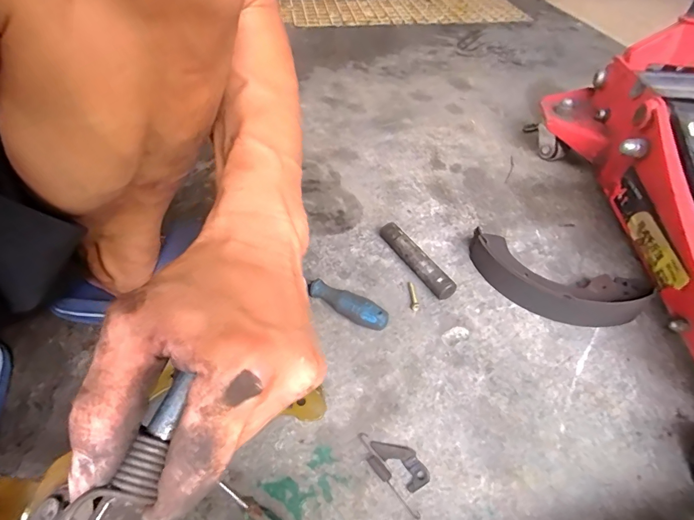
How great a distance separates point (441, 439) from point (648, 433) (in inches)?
7.45

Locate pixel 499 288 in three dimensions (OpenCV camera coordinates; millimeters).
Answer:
(182, 35, 462)

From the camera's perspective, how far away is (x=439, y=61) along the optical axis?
97.8 centimetres

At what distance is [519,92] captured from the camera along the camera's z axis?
33.79 inches

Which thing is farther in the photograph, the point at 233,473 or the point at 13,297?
the point at 233,473

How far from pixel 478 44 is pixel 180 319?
3.799 ft

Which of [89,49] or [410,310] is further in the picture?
[410,310]

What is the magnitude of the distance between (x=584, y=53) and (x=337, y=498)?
1209mm

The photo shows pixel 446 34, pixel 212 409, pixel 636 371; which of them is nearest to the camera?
pixel 212 409

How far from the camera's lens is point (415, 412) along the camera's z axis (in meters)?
0.365

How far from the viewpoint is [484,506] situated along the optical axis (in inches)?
12.39

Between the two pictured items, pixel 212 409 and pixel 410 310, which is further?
pixel 410 310

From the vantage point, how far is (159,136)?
21.6cm

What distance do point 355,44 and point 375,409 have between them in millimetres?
995

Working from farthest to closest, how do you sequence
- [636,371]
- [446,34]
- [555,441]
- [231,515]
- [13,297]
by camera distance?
[446,34] > [636,371] > [555,441] > [231,515] > [13,297]

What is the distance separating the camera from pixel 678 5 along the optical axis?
1.295 meters

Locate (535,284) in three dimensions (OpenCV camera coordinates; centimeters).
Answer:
(20.5, 2.7, 42.2)

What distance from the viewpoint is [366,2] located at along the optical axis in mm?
1269

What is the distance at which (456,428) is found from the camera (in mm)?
356

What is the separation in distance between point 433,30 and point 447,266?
97.3 cm

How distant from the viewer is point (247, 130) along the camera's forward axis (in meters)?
0.232

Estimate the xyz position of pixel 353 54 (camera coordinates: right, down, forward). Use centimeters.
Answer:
(1.6, -53.3, 100.4)

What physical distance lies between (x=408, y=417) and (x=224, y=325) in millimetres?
268
